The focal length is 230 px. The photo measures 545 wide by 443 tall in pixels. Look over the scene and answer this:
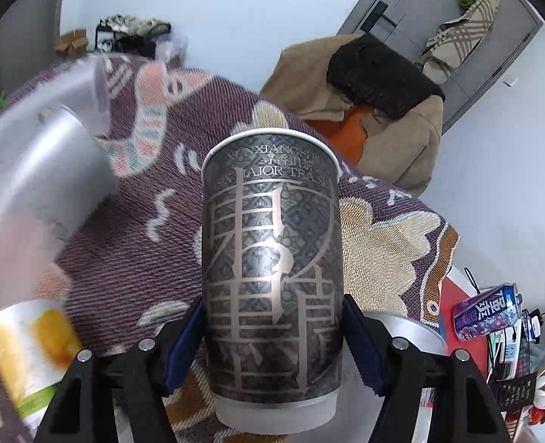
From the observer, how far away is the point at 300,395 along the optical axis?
7.3 centimetres

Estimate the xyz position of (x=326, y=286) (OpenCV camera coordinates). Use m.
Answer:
(0.022, 0.026, 0.092)

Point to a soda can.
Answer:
(486, 313)

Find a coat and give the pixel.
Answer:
[404, 145]

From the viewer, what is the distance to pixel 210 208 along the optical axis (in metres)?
0.11

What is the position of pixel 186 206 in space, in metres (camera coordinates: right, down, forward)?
(-0.071, -0.013, 0.182)

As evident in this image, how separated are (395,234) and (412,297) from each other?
0.08 metres

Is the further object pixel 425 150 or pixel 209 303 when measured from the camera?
pixel 425 150

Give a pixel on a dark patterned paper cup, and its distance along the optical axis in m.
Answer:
(272, 265), 0.088 m

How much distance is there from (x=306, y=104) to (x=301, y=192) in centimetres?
70.1

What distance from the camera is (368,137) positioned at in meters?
0.59

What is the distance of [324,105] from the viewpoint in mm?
653

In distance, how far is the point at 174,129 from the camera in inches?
8.36

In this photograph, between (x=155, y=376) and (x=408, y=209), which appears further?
(x=408, y=209)

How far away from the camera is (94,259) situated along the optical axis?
0.13m

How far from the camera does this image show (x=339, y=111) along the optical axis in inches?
24.60

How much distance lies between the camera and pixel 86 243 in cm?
13.3

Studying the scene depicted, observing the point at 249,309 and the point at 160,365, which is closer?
the point at 160,365

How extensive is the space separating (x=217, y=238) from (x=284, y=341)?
0.05m

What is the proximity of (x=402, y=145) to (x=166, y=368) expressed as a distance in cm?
60.9
